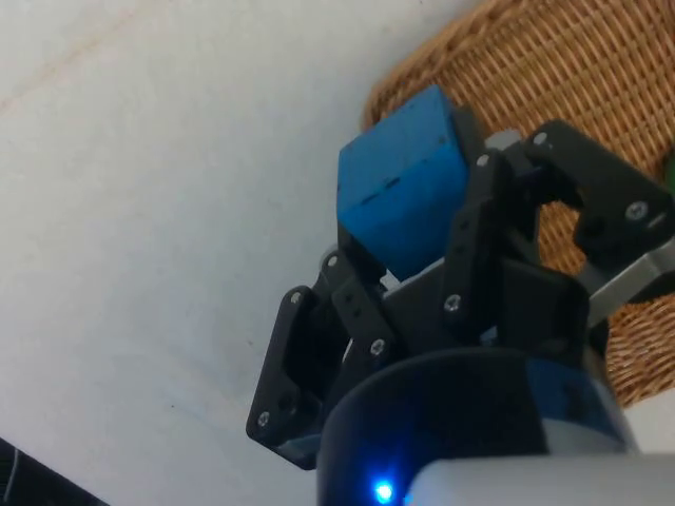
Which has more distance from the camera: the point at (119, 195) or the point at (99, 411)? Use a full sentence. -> Depth comparison of the point at (99, 411) and the point at (119, 195): the farther is the point at (99, 411).
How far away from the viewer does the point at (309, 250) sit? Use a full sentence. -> The camera is separated from the point at (309, 250) by 46.6 cm.
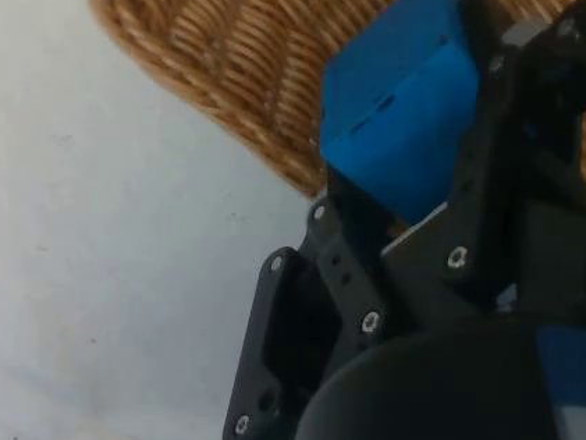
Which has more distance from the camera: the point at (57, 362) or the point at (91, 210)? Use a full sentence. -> Depth comparison of the point at (91, 210) and the point at (57, 362): the farther is the point at (57, 362).
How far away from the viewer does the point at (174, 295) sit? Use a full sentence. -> The camera is separated from the point at (174, 295) by 46.2 cm.
